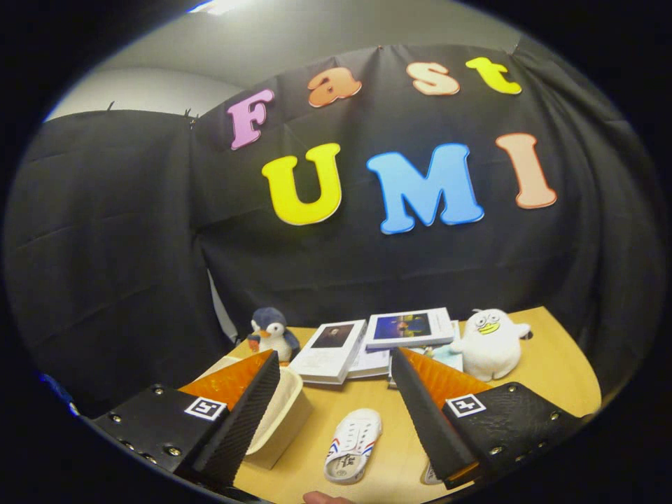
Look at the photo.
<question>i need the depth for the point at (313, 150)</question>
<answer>approximately 787 millimeters</answer>
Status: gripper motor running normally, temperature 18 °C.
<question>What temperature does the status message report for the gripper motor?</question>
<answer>The reported motor temperature is 18 °C.</answer>
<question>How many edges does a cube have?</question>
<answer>Twelve edges</answer>
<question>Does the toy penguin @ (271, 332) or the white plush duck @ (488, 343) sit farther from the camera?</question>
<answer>the toy penguin</answer>
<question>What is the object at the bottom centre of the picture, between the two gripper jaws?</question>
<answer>A white shoe</answer>
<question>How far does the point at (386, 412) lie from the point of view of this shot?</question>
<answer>approximately 366 millimeters</answer>
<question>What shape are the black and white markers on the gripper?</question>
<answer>The markers are square.</answer>
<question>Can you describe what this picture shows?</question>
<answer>A two-jawed gripper reaches over a wooden table holding plush toys, books, a bin and a white shoe, with colourful letters spelling "Fast UMI" on a black curtain behind.</answer>
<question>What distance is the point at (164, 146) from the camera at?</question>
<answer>approximately 811 millimeters</answer>
